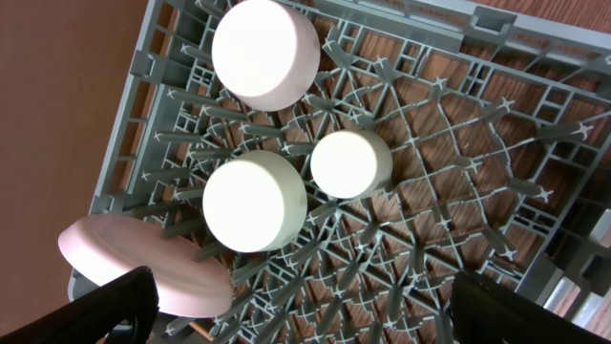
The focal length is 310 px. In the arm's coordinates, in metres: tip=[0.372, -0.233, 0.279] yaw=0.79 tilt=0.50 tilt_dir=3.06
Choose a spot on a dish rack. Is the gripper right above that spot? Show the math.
Dish rack: at (474, 80)
Where the gripper would land: (382, 191)
Gap right in the picture ≈ 0.088 m
Gap up in the picture ≈ 0.117 m
Picture right, in the arm's axes = (cos(yaw), sin(yaw)) = (cos(0.79), sin(0.79)) = (0.704, 0.710)
Picture up, in the arm's axes = (-sin(yaw), cos(yaw)) = (-0.710, 0.704)
Move = gap right * picture right + gap up * picture up = 0.088 * (0.704, 0.710) + 0.117 * (-0.710, 0.704) = (-0.021, 0.145) m
Goal = tip + move = (0.372, -0.233) + (-0.021, 0.145) = (0.351, -0.088) m
Distance to move = sqrt((-0.021)^2 + 0.145^2) = 0.147 m
Lined up (within 0.02 m)? 0.147 >= 0.02, so no
